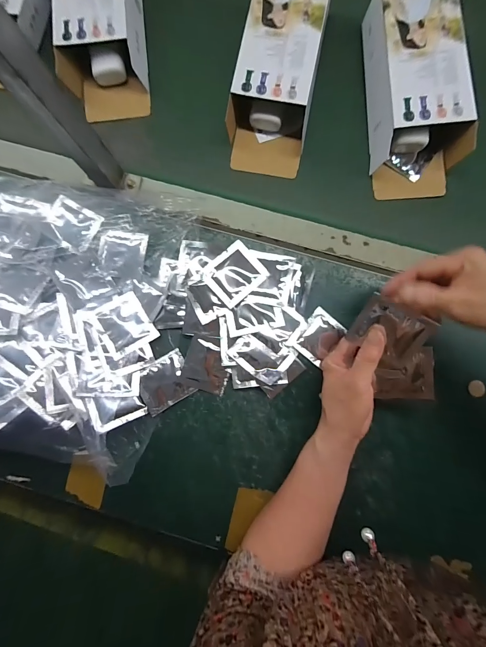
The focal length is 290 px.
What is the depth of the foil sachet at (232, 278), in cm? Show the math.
Endpoints: (214, 293), (255, 256)
Actual span ≈ 7.1 cm
Span in pixels = √((255 - 214)² + (293 - 256)²) = 55 px
Distance = focal length · actual span / span in pixels = 290 · 7.1 / 55 = 37.4 cm
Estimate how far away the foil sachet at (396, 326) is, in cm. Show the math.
Endpoints: (358, 314), (419, 352)
Actual span ≈ 7.9 cm
Span in pixels = √((419 - 358)² + (352 - 314)²) = 72 px
Distance = focal length · actual span / span in pixels = 290 · 7.9 / 72 = 31.8 cm
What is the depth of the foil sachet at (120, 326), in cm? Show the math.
Endpoints: (107, 302), (136, 348)
Actual span ≈ 7.2 cm
Span in pixels = √((136 - 107)² + (348 - 302)²) = 54 px
Distance = focal length · actual span / span in pixels = 290 · 7.2 / 54 = 38.7 cm
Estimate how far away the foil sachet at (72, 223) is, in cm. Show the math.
Endpoints: (50, 210), (96, 235)
Actual span ≈ 7.3 cm
Span in pixels = √((96 - 50)² + (235 - 210)²) = 52 px
Distance = focal length · actual span / span in pixels = 290 · 7.3 / 52 = 40.7 cm
